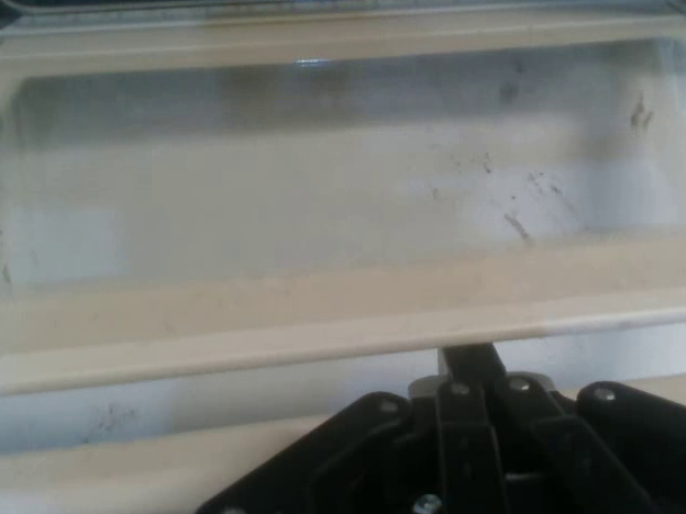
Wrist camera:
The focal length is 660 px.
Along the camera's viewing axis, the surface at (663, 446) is 12.4 cm out.
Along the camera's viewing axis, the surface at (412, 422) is 13.1 cm out.
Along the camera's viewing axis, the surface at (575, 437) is 11.1 cm out.
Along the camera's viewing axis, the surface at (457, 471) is 10.4 cm out.
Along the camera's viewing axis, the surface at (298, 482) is 10.9 cm out.
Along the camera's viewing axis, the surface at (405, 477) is 13.0 cm out.
